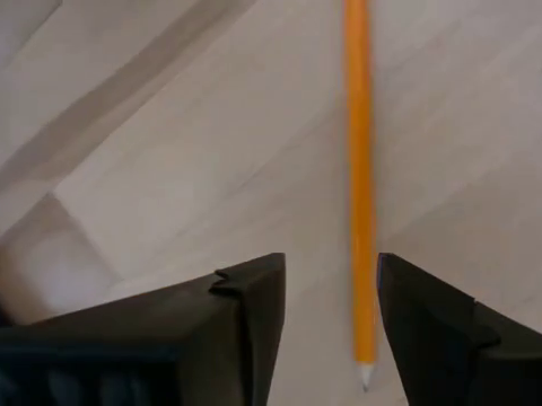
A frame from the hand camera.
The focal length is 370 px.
For the fingertips to meet the orange pencil, what sideways, vertical and forward/back shift is required?
A) 0 in right, 2 in up, 1 in forward
B) 0 in right, 2 in down, 1 in forward
A
